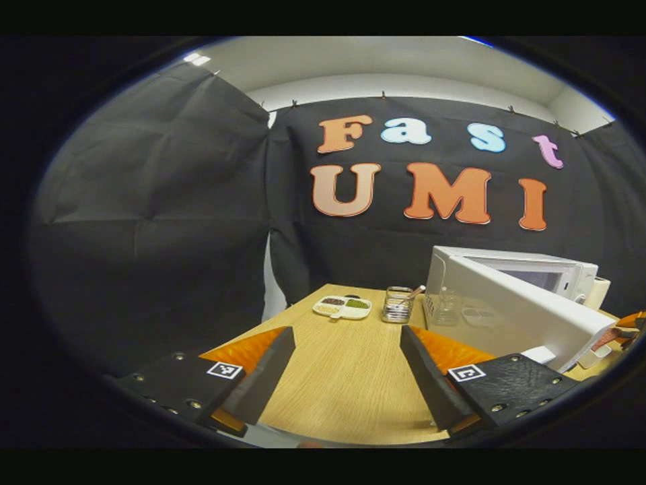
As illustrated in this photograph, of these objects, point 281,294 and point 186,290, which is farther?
point 281,294

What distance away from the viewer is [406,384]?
0.270 meters

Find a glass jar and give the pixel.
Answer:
(397, 304)

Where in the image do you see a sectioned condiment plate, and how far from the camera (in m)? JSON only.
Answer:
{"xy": [345, 303], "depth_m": 0.636}

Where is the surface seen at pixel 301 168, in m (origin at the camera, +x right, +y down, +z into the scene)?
(-0.118, -0.430, 1.047)

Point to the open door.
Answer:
[518, 316]

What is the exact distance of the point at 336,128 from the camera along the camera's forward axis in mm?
956

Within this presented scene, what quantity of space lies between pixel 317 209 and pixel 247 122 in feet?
2.232

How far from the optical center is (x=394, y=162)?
847 millimetres

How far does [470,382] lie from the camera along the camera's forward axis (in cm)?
5.5

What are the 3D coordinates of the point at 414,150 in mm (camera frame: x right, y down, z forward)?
(397, -469, 813)

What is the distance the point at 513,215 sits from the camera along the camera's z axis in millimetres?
657

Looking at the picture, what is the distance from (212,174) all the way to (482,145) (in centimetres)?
119.9

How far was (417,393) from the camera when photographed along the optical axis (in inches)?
9.40

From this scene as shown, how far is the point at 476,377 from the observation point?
57mm

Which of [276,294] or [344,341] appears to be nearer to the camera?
[344,341]

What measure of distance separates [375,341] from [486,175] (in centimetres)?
87.4

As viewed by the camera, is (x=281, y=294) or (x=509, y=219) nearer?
(x=509, y=219)

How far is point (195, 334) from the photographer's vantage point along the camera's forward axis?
2.187ft

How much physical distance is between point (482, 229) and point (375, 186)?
20.20 inches
